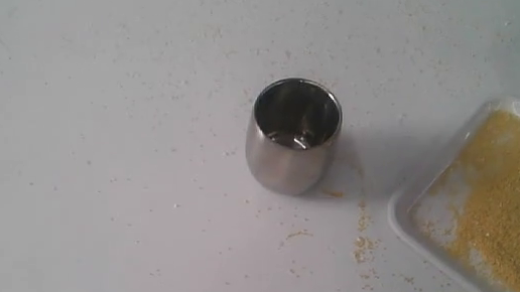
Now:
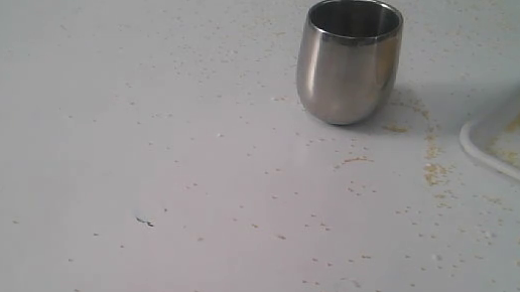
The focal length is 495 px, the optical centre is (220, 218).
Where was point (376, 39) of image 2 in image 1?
[317, 146]
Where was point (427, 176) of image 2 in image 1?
[357, 253]
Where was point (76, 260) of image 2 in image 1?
out of view
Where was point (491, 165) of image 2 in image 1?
[410, 240]
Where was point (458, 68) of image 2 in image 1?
[397, 107]
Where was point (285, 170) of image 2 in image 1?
[236, 249]
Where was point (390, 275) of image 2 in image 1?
out of view
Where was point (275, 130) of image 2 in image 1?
[227, 197]
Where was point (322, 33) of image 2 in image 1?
[268, 139]
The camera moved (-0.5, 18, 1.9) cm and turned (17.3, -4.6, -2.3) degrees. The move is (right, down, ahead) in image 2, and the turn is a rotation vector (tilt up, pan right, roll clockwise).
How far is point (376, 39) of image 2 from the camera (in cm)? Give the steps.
Match in image 1: (317, 146)
Lens distortion: small
Corrected for the turn = (317, 146) rotated by (-17.3, 4.6, 2.3) degrees = (360, 302)
Parallax in y = 302 - 39 = 263 px
Pixels from centre = 302 - 218 = 84 px
Depth = (focal length * move down - pixels from centre * move ahead) / parallax = (495 * 18 - 84 * 1.9) / 263 = (8910 - 159.6) / 263 = 8750.4 / 263 = 33.3 cm
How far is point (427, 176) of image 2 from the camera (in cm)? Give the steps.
Match in image 1: (357, 253)
Lens distortion: small
Corrected for the turn = (357, 253) rotated by (-17.3, 4.6, 2.3) degrees = (408, 422)
Parallax in y = 422 - 176 = 246 px
Pixels from centre = 422 - 218 = 204 px
Depth = (focal length * move down - pixels from centre * move ahead) / parallax = (495 * 18 - 204 * 1.9) / 246 = (8910 - 387.6) / 246 = 8522.4 / 246 = 34.6 cm
